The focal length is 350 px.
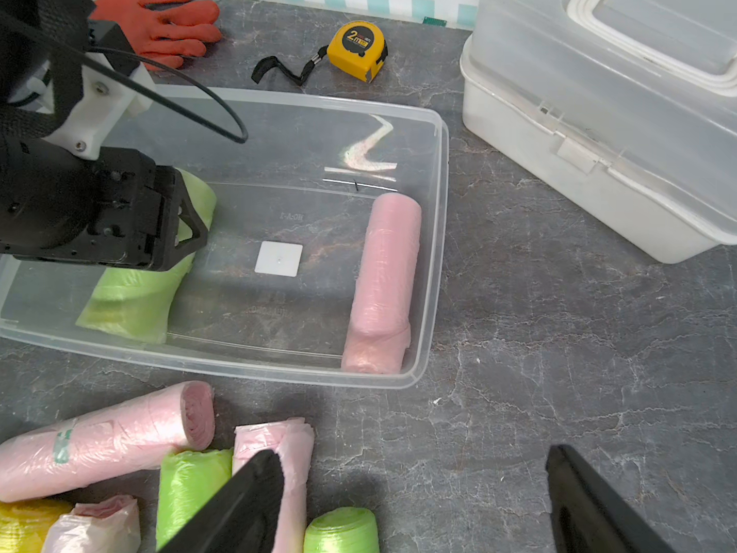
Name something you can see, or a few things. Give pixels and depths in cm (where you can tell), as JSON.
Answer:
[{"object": "table", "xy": [620, 380], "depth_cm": 26.9}, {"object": "box", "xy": [437, 195]}, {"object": "yellow tape measure", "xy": [357, 50], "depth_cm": 39.1}, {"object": "orange glove", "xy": [164, 22], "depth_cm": 45.9}, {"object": "pink roll", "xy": [383, 280], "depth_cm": 28.0}, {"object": "green roll", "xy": [138, 301], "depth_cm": 30.6}]

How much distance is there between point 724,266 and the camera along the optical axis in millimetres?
285

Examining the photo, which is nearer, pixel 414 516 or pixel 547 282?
pixel 414 516

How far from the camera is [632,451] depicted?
252mm

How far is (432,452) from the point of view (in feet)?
0.903

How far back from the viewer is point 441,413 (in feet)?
0.929

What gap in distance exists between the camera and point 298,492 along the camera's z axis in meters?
0.251

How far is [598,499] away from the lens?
68 mm

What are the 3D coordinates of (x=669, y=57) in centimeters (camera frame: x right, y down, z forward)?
(20.8, -14.1, 21.5)

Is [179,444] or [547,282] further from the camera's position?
[547,282]

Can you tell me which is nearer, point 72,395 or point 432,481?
point 432,481

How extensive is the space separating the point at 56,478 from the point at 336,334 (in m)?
0.211

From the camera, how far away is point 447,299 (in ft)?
1.025

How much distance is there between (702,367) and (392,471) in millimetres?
276

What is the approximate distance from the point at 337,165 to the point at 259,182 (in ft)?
0.278

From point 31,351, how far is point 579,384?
0.488m

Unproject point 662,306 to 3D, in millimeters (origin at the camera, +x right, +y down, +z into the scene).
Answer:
(267, 26, 283)

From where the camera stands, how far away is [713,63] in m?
0.208
